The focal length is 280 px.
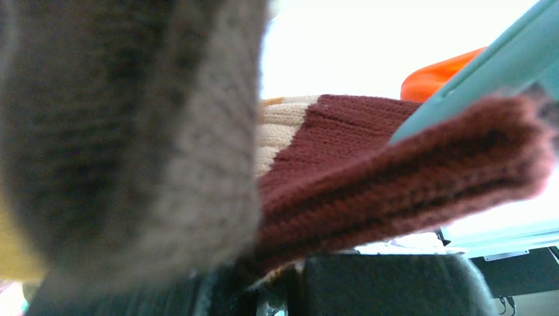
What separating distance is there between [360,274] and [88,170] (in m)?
0.063

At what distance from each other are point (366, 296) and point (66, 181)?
2.72 inches

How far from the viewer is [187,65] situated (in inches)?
2.51

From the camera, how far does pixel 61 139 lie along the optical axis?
0.065 m

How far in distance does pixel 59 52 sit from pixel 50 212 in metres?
0.037

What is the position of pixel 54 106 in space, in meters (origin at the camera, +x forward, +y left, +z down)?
(0.065, 0.052, -0.013)

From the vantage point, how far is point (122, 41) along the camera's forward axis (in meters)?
0.065

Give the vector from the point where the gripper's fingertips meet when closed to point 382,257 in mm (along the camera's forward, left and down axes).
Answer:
(-114, -15, -7)

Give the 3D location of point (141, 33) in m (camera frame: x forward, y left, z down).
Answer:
(0.065, 0.032, -0.030)

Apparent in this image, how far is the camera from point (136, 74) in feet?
0.213

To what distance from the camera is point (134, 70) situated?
6.5 centimetres

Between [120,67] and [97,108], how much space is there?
0.011 metres

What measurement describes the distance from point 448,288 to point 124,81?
7.3cm

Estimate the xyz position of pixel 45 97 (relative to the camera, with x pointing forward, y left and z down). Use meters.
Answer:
(0.065, 0.054, -0.015)

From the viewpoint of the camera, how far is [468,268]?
0.107 feet

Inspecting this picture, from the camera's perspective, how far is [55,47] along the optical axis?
65 mm

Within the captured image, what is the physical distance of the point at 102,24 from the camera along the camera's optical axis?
0.065 meters

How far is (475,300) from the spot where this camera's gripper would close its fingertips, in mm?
121

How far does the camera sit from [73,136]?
0.213 ft
